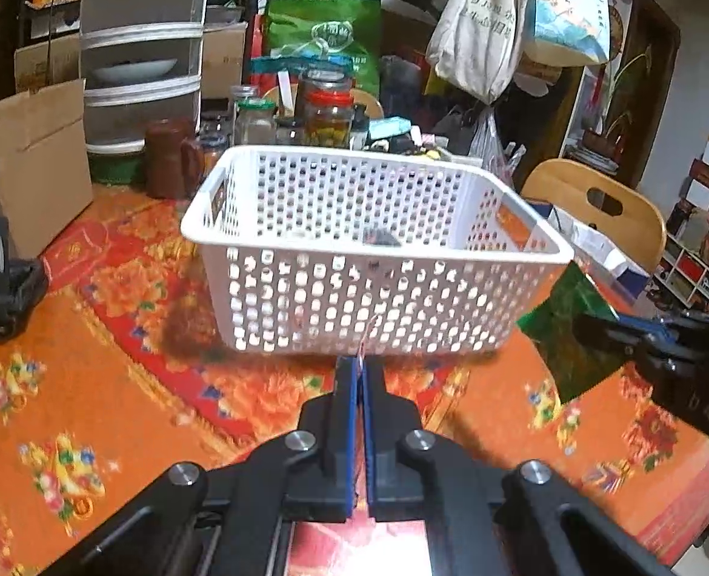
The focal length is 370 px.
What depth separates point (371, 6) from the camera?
3.465 feet

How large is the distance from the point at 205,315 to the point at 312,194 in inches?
7.20

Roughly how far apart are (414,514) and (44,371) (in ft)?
1.22

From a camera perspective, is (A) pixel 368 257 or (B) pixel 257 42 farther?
(B) pixel 257 42

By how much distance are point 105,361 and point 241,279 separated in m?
0.18

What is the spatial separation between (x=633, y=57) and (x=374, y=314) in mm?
3310

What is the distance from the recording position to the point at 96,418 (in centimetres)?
24.8

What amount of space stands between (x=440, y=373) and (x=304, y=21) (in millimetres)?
1217

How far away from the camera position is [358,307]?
286mm

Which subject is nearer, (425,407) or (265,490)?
(265,490)

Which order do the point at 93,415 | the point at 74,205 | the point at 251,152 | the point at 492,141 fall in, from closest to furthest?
the point at 93,415
the point at 251,152
the point at 74,205
the point at 492,141

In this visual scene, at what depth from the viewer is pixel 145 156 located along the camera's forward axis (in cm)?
52.7

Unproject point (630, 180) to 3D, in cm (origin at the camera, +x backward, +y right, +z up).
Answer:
(-248.9, 237.4, 89.9)

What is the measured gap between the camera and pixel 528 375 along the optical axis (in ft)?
1.13

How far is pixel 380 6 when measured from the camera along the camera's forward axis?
1090 mm

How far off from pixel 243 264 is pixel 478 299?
18.3 cm

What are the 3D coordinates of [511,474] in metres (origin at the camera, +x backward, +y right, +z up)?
(-0.069, 0.034, -0.040)

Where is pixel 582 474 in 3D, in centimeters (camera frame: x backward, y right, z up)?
(-25.0, 19.5, -16.2)

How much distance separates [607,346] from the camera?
16.0 cm

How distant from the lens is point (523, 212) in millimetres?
347

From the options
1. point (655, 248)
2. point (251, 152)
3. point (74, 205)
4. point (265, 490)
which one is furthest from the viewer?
point (655, 248)

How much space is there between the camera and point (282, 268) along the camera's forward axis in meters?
0.25

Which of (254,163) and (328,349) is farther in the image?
(254,163)
